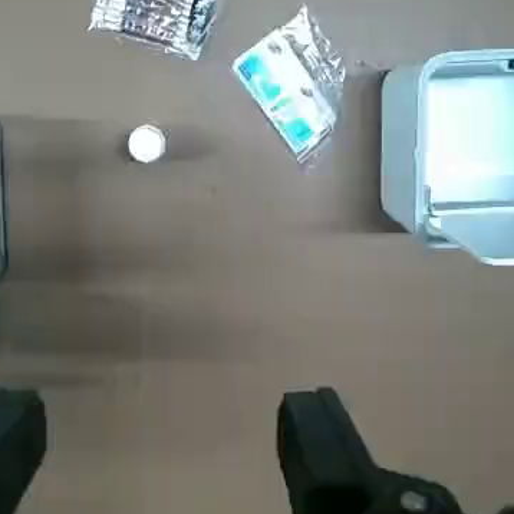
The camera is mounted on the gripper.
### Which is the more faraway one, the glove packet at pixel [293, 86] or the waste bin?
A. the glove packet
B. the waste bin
A. the glove packet

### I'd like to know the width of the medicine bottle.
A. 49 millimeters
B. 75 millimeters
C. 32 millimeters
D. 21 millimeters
C. 32 millimeters

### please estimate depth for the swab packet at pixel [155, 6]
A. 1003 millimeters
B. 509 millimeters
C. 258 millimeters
B. 509 millimeters

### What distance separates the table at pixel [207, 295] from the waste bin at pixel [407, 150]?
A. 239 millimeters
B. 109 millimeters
A. 239 millimeters

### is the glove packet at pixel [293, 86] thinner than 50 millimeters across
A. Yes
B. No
B. No

